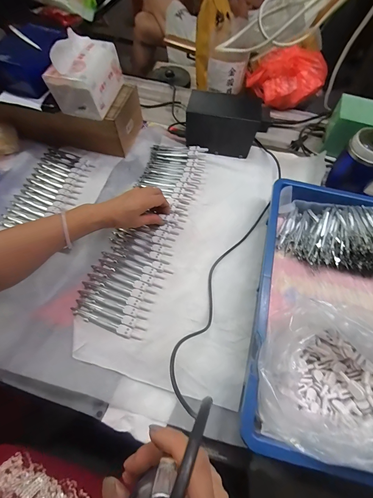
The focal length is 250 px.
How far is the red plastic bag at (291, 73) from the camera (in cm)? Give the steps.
Edges: (245, 77), (326, 77)
Real size ≈ 22.3 cm
Size in pixels = 326 - 245 = 81 px
Depth = focal length * real size / size in pixels = 250 * 22.3 / 81 = 68.8 cm
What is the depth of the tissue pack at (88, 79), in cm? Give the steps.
Edges: (95, 39), (69, 115)
Real size ≈ 15.9 cm
Size in pixels = sqrt((95 - 69)^2 + (115 - 39)^2) = 80 px
Depth = focal length * real size / size in pixels = 250 * 15.9 / 80 = 49.7 cm
